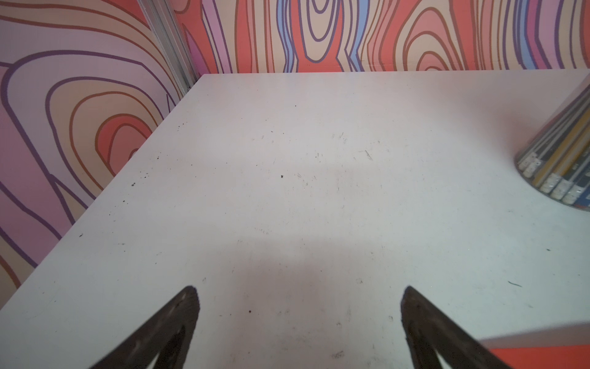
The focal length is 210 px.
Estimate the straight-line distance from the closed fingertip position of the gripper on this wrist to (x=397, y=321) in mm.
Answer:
92

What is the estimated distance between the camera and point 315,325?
0.143 metres

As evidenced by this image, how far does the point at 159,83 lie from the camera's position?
0.374m

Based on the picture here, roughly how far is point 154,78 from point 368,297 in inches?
17.54

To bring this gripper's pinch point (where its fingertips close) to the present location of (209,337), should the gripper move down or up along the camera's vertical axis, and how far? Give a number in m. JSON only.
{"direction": "down", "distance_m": 0.052}

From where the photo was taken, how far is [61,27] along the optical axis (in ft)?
0.781

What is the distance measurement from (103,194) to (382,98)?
38.2 centimetres

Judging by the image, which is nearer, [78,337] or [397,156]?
[78,337]

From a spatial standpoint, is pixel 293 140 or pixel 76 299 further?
pixel 293 140

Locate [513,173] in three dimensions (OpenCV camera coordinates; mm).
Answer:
(223, -8, 210)

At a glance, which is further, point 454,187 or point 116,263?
point 454,187

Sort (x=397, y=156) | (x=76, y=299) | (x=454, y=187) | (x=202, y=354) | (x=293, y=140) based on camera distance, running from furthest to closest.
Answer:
(x=293, y=140)
(x=397, y=156)
(x=454, y=187)
(x=76, y=299)
(x=202, y=354)

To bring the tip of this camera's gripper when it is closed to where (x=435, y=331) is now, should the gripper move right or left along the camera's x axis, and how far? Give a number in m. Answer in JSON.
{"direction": "right", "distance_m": 0.048}

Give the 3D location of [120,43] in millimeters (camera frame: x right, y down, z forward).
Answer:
(-259, -191, 303)

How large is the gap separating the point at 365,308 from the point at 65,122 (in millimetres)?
369

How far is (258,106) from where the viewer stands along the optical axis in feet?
1.066

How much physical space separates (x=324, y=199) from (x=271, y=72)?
31.0 centimetres

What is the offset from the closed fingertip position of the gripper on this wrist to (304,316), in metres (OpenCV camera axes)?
(0.006, 0.040, 0.052)

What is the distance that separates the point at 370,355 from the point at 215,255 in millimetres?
135

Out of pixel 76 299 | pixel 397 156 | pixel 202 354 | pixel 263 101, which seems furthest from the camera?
pixel 263 101

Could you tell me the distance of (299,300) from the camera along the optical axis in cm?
15.4

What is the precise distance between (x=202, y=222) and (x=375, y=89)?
31.0cm

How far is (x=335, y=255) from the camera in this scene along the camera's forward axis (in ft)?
0.564

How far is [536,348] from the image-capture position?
0.126 m

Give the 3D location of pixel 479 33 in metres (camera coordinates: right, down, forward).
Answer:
(0.295, -0.221, 0.329)

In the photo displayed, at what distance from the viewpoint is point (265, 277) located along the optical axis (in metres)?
0.165

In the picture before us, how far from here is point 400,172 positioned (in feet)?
0.727
